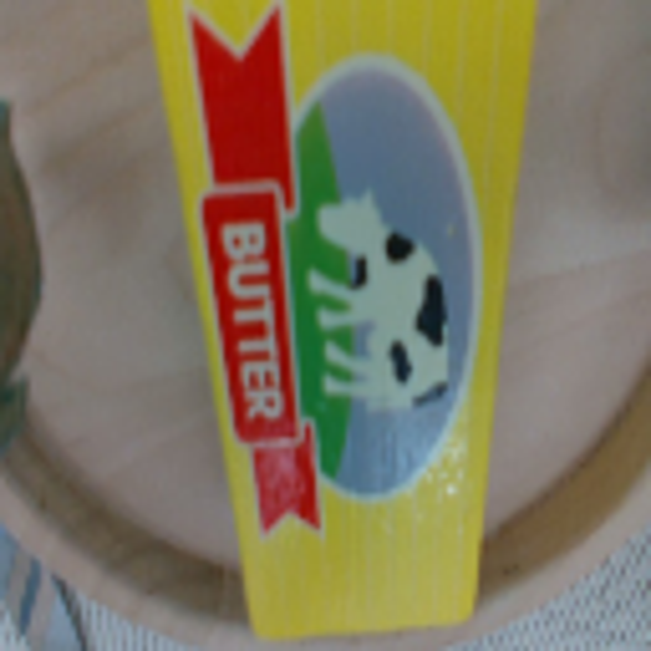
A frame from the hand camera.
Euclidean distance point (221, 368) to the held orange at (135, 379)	Not visible.
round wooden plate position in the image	(104, 333)
